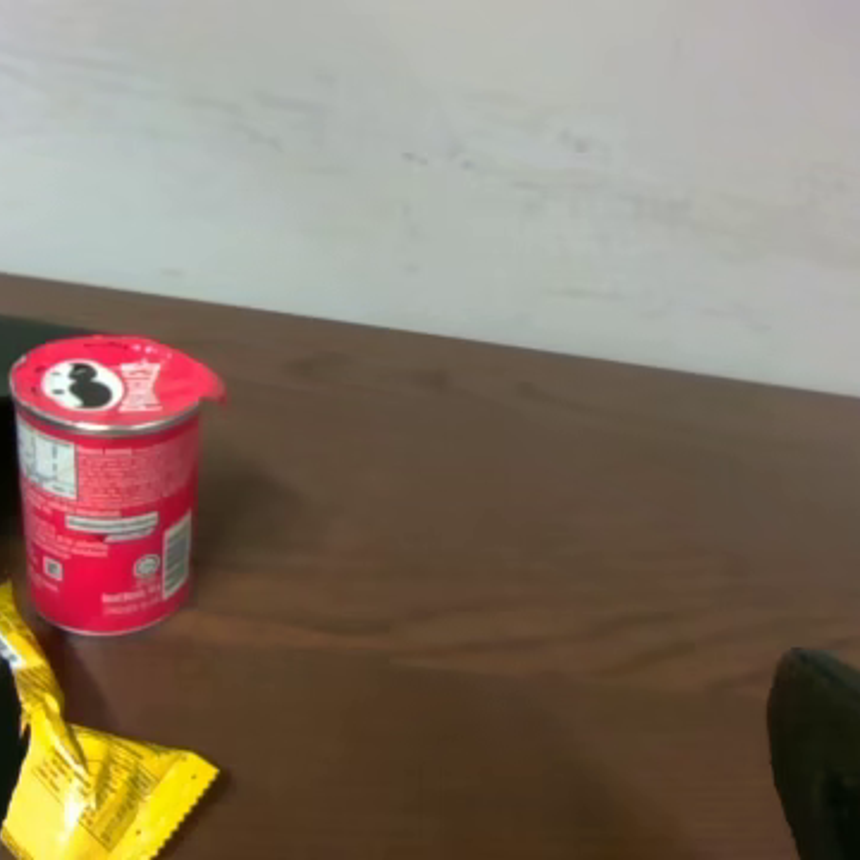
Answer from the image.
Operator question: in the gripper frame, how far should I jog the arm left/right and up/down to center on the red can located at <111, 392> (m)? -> Move 0.101 metres left and 0.036 metres down.
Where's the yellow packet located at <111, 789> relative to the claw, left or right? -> Left for the yellow packet located at <111, 789>.
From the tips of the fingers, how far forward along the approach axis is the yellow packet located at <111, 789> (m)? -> Around 0.096 metres forward.
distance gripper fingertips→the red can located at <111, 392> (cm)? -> I estimate 21.9 centimetres.
